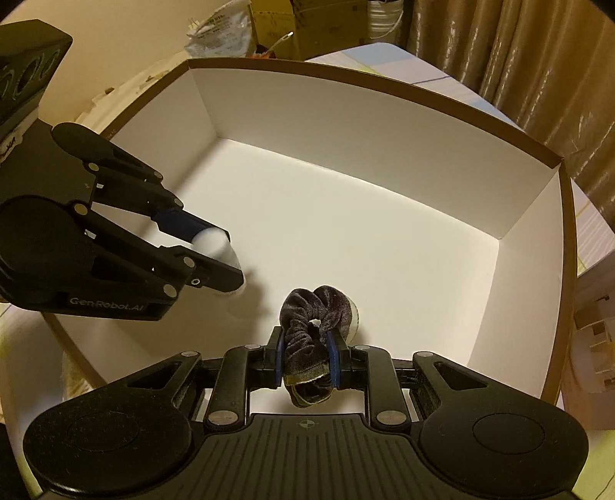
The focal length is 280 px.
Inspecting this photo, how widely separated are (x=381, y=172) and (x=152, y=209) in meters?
0.20

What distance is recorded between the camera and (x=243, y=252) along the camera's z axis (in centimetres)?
26.0

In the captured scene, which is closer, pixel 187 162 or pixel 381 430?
pixel 381 430

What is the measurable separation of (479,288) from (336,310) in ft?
0.56

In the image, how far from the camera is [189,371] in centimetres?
7.8

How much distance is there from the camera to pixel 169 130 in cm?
25.3

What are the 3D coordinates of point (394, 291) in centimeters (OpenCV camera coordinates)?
(7.5, 2.0, 23.1)

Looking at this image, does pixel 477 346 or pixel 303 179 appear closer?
pixel 477 346

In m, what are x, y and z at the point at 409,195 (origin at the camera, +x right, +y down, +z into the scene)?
(0.104, -0.070, 0.261)

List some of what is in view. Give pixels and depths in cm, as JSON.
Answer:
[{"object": "dark purple velvet scrunchie", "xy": [313, 312], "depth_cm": 13.2}]

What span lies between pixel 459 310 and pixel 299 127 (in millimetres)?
220

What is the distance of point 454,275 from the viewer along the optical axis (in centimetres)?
23.0

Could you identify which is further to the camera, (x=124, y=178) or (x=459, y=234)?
(x=459, y=234)

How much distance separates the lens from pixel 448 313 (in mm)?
219

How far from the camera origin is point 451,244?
0.24m

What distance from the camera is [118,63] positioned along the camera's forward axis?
39.40 inches

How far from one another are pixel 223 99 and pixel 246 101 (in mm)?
30

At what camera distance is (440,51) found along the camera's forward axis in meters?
0.96
